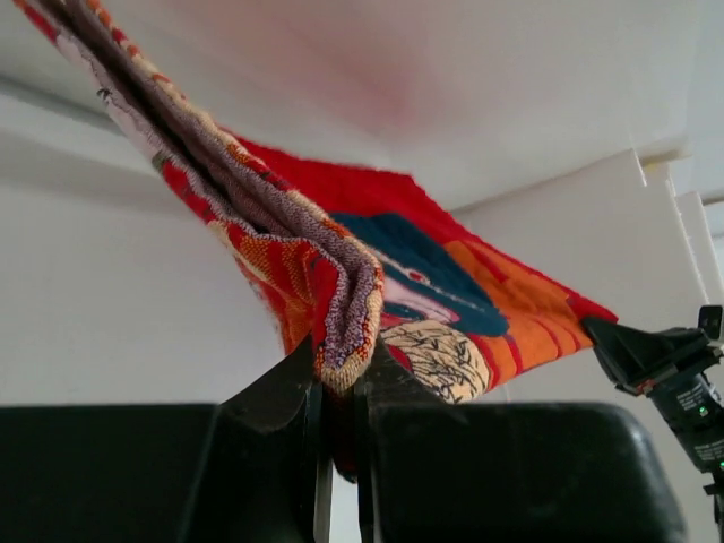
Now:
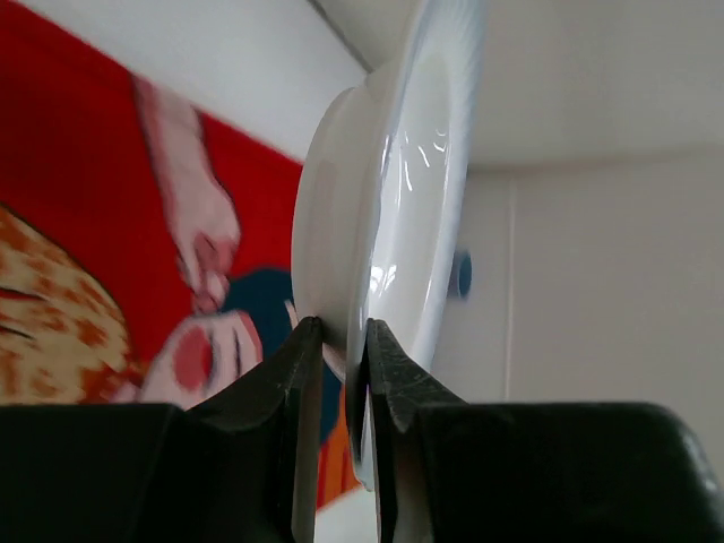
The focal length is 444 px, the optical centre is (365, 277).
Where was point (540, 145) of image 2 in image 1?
[466, 192]
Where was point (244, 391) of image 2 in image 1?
on the gripper
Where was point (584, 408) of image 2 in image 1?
on the gripper
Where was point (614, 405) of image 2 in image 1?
on the gripper
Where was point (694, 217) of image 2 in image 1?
[619, 216]
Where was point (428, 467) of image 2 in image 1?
on the gripper
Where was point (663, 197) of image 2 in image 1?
[590, 204]
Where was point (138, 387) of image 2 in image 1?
hidden
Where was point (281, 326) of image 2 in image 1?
hidden
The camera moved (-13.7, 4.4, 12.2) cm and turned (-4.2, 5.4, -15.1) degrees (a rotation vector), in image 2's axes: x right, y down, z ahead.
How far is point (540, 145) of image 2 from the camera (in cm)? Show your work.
Match in image 1: (466, 192)
Lens distortion: small
Corrected for the turn = (466, 192) rotated by (4.2, -5.4, 15.1) degrees = (447, 184)
Shift in x = 447 − 540 = -93 px
Pixels from centre = 447 − 365 = 82 px
Depth = (focal length × move right − pixels from centre × move ahead) ÷ shift = (444 × (-13.7) − 82 × 12.2) ÷ (-93) = (-6082.8 − 1000.4) ÷ (-93) = -7083.2 ÷ (-93) = 76.2 cm
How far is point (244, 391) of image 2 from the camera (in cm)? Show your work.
Match in image 1: it moves with the camera, so can't triangulate
Depth ≈ 8.4 cm
